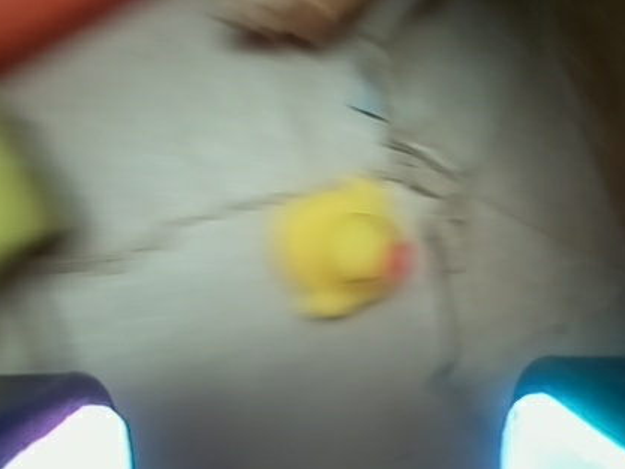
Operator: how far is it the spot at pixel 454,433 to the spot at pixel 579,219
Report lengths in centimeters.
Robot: 6.9 cm
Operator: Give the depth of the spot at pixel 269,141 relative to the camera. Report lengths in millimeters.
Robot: 142 mm
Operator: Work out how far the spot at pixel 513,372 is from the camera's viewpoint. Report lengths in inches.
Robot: 5.3 in
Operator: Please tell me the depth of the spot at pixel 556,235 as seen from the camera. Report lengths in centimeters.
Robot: 13.9 cm
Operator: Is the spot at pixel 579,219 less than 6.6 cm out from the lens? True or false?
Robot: false
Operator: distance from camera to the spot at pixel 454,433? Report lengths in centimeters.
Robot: 13.4 cm
